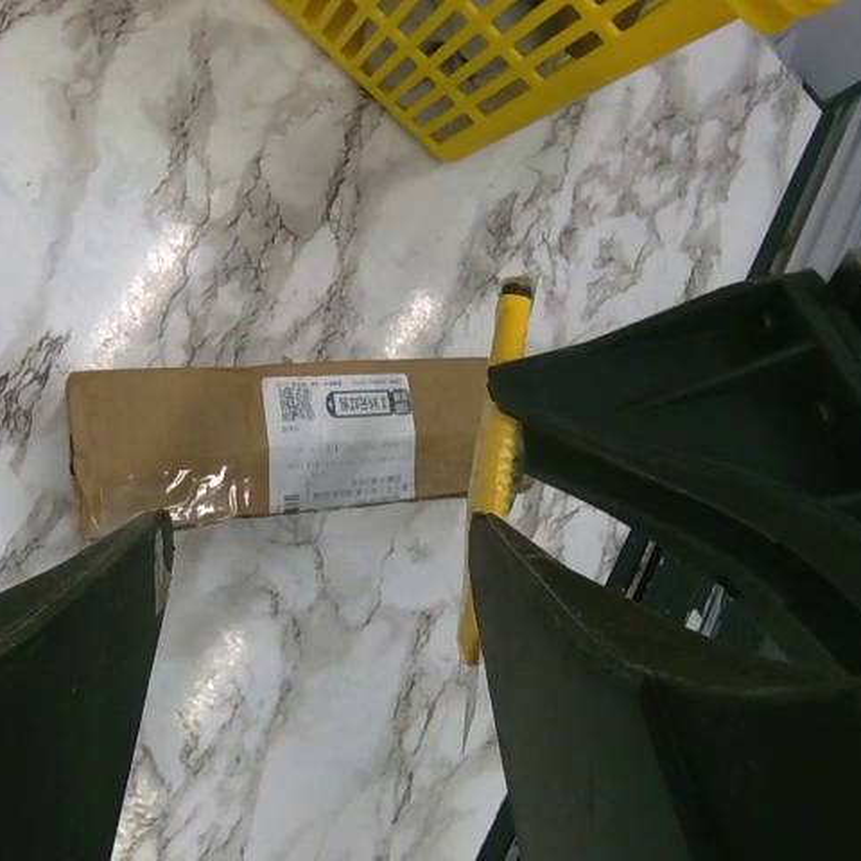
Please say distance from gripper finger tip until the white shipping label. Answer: 18.6cm
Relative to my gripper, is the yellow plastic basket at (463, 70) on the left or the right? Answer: Right
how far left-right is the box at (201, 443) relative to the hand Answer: 5.7cm left
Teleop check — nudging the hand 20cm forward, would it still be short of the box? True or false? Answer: False
